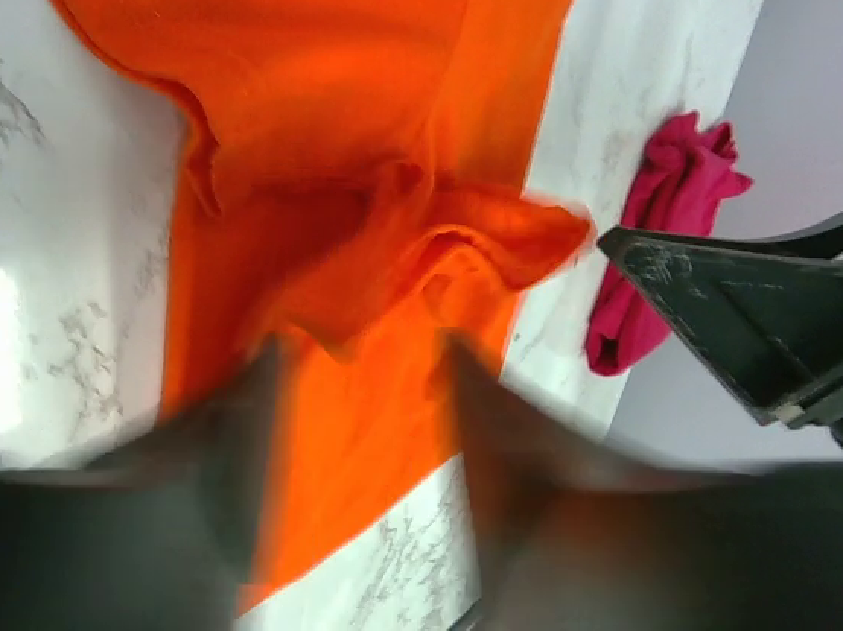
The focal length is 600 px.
Distance from the claw tips to the fabric at (687, 175) is estimated at 41.4 cm.
